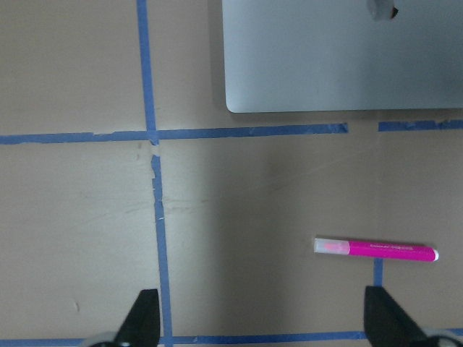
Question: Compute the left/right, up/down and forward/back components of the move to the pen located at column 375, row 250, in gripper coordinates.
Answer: Right: 14.0cm; down: 4.7cm; forward: 20.0cm.

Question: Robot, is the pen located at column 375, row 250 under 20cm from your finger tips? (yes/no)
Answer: No.

